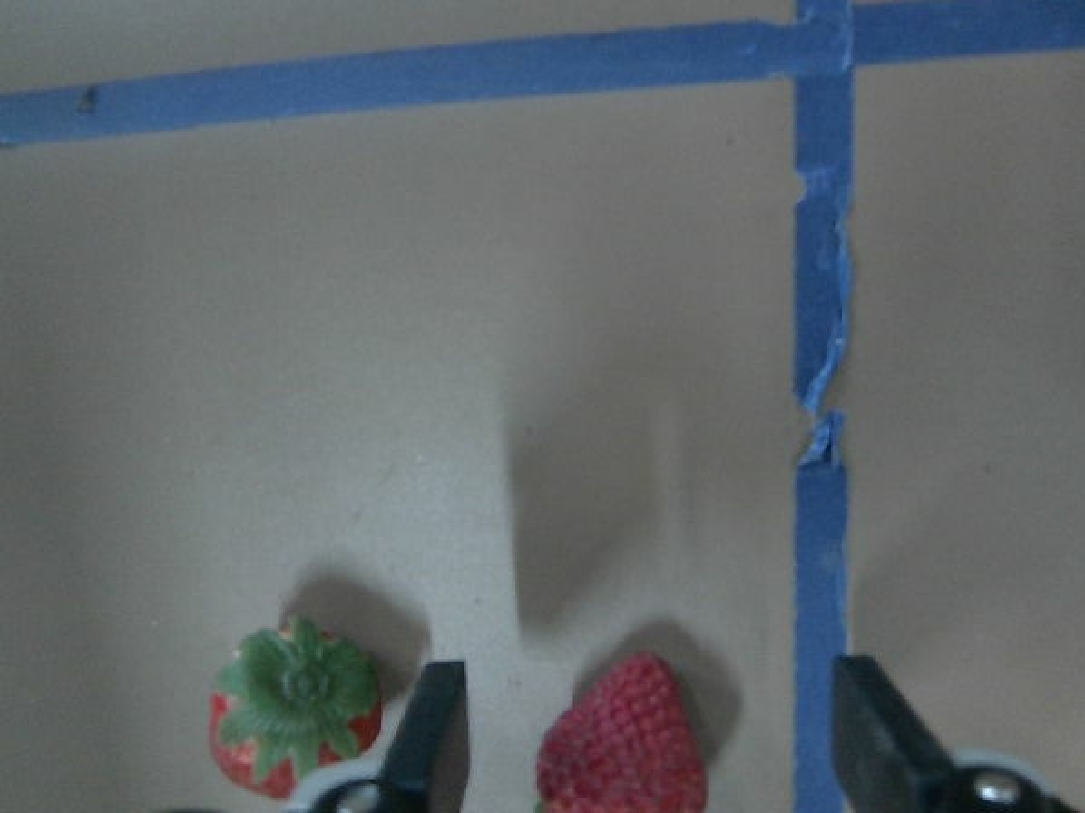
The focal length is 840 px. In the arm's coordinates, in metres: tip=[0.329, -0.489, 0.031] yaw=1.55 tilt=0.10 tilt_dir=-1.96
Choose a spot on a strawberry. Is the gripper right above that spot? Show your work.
Strawberry: at (619, 763)
Where the gripper would land: (651, 639)
Gap right in the picture ≈ -0.007 m
Gap up in the picture ≈ -0.021 m
Picture right, in the arm's axes = (cos(yaw), sin(yaw)) = (cos(1.55), sin(1.55)) = (0.021, 1.000)
Picture up, in the arm's axes = (-sin(yaw), cos(yaw)) = (-1.000, 0.021)
Move = gap right * picture right + gap up * picture up = -0.007 * (0.021, 1.000) + (-0.021) * (-1.000, 0.021) = (0.021, -0.007) m
Target = tip + move = (0.329, -0.489) + (0.021, -0.007) = (0.350, -0.496) m
Length of the move = sqrt(0.021^2 + (-0.007)^2) = 0.022 m
Lined up (within 0.02 m)? 0.022 >= 0.02, so no
